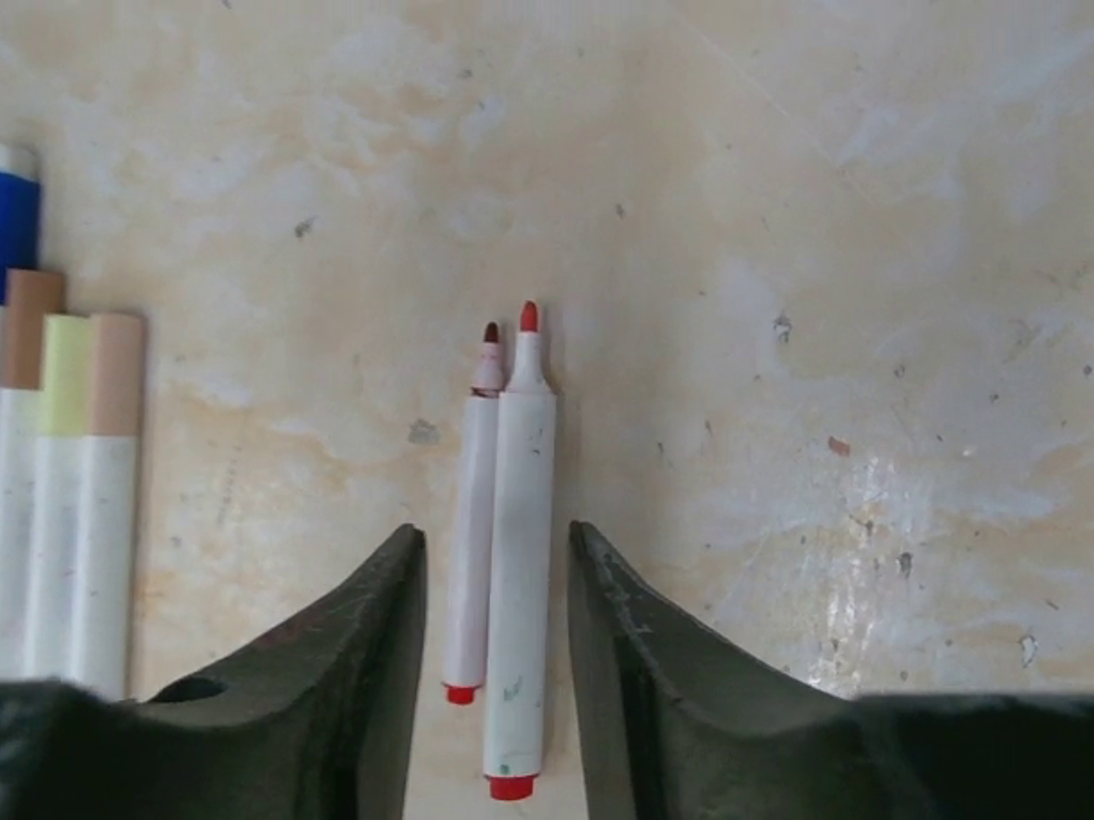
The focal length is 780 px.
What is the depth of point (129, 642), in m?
0.20
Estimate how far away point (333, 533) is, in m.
0.19
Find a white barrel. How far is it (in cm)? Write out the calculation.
Pixel: (478, 427)
Edge pixels: (462, 703), (482, 396)
Apparent size = √((482 - 462)² + (703 - 396)²) = 308 px
Real size ≈ 7.1 cm
Distance = focal length · real size / apparent size = 780 · 7.1 / 308 = 18.0 cm
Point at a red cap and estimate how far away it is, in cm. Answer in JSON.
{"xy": [510, 786], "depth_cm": 17.8}
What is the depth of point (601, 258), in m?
0.17
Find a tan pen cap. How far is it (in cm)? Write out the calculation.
Pixel: (115, 393)
Edge pixels: (117, 313), (117, 436)
Apparent size = 436 - 313 = 123 px
Real size ≈ 3.1 cm
Distance = focal length · real size / apparent size = 780 · 3.1 / 123 = 19.7 cm
